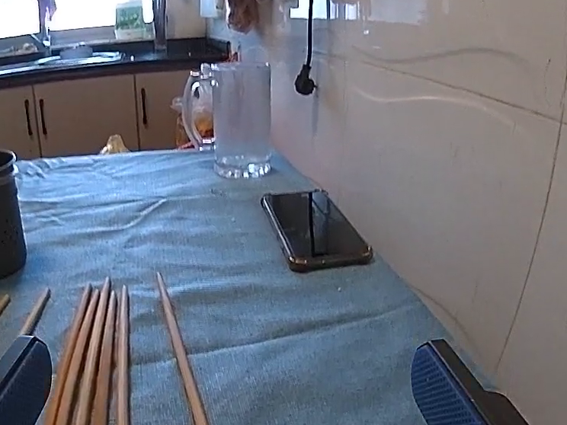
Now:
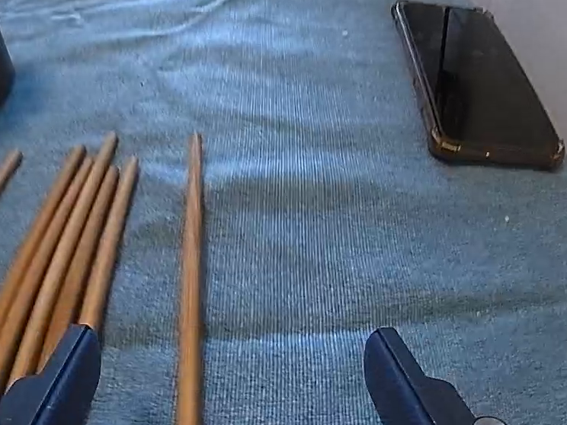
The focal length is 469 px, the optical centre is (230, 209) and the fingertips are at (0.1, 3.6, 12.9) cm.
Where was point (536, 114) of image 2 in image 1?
[354, 238]
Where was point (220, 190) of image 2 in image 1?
[177, 297]
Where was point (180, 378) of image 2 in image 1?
[180, 369]
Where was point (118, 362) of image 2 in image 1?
[142, 370]
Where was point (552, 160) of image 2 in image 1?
[365, 257]
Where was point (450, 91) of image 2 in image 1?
[299, 236]
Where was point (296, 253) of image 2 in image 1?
[224, 317]
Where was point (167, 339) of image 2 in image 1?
[166, 357]
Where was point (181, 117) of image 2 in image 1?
[145, 269]
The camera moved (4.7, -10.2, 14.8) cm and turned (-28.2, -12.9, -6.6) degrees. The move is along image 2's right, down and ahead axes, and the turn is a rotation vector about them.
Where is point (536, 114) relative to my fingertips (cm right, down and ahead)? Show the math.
Same point in image 1: (354, 238)
Lens distortion: too large to triangulate
Depth ≈ 21.4 cm
Right of the camera ≈ 16.9 cm
Down from the camera ≈ -5.2 cm
From the fingertips = (right, down, depth) - fingertips = (16.9, -5.2, 21.4) - (0.1, 3.6, 12.9) = (16.8, -8.8, 8.5) cm
Between the fingers? no
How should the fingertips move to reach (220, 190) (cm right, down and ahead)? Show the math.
Same point in image 1: (177, 297)
Lens distortion: small
With the camera's turn undone = (177, 297) rotated by (28.2, 12.9, 6.6) degrees = (289, 59)
Shift in y = 59 - 190 = -131 px
Pixels from centre = 59 - 209 = -150 px
Depth = (focal length · move down - pixels from centre · move ahead) / shift = (469 · (-10.2) - (-150) · 14.8) / (-131) = (-4783.8 - (-2220)) / (-131) = -2563.8 / (-131) = 19.6 cm
Right of the camera = (x - centre x) · depth / focal length = (220 - 230) · 19.6 / 469 = -0.4 cm
Down from the camera = (y - centre y) · depth / focal length = (190 - 209) · 19.6 / 469 = -0.8 cm
From the fingertips = (right, down, depth) - fingertips = (-0.4, -0.8, 19.6) - (0.1, 3.6, 12.9) = (-0.5, -4.4, 6.7) cm
Between the fingers? no
